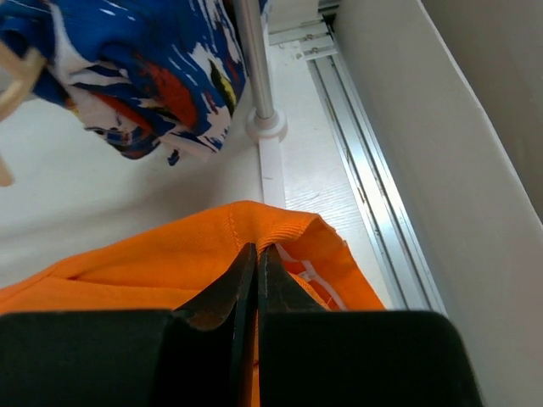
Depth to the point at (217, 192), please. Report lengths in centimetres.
47 centimetres or so.
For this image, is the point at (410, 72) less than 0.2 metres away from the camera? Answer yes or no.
no
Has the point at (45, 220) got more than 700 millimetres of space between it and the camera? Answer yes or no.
no
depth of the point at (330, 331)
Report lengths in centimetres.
Approximately 3 centimetres.
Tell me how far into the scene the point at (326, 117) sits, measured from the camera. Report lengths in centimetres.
The camera is 51 centimetres from the point at (326, 117).
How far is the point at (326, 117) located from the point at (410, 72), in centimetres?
I'd say 13 centimetres.
